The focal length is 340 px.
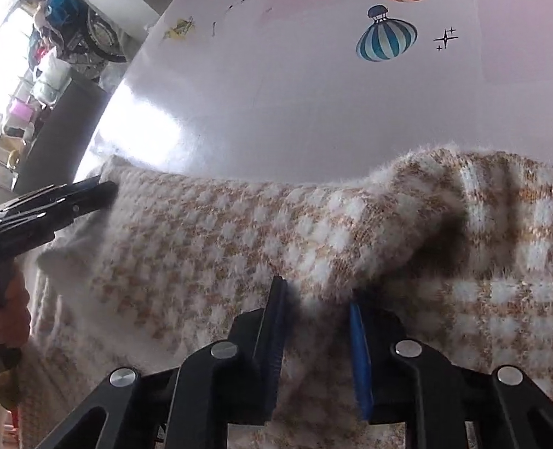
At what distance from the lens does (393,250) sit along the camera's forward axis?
0.330 feet

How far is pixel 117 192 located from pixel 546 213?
26.1 cm

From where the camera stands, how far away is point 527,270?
0.278 ft

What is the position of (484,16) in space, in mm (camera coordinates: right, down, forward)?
(121, -124, 145)

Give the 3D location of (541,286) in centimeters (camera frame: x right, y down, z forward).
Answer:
(8.0, 2.1, 7.9)

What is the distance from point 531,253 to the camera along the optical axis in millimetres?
84

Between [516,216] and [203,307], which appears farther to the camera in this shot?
[203,307]

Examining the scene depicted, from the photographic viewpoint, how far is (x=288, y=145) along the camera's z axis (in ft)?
0.669

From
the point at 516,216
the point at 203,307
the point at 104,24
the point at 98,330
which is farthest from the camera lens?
the point at 104,24

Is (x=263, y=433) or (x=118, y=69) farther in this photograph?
(x=118, y=69)

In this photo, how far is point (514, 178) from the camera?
9.1cm

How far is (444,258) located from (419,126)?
8.3cm

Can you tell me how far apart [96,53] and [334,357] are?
6.599 ft

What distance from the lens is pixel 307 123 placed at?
20.2 cm

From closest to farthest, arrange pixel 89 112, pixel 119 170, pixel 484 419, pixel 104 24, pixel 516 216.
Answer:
pixel 484 419 < pixel 516 216 < pixel 119 170 < pixel 89 112 < pixel 104 24

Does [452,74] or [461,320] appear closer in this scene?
[461,320]

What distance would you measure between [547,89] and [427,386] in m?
0.145

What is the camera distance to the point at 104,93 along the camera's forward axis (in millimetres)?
1304

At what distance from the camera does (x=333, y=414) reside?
102mm

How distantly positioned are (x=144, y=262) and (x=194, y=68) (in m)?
0.222

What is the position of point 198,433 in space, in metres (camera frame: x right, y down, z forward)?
(-0.016, 0.040, 0.055)

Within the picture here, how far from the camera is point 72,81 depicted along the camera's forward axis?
105.8cm

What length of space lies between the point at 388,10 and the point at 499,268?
0.652 ft
